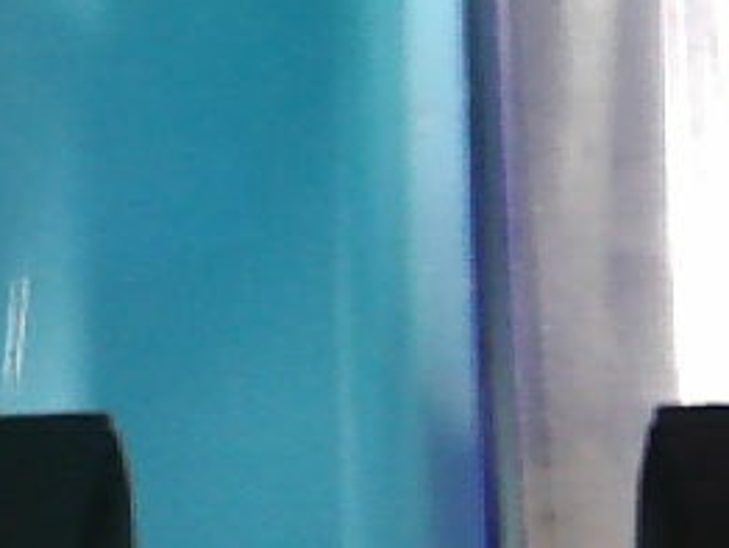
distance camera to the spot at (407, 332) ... 15.6 cm
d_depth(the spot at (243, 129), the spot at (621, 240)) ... 3.9 cm
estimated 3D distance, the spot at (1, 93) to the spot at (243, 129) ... 3.9 cm
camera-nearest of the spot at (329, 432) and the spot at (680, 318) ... the spot at (680, 318)
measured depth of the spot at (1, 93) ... 20.3 cm
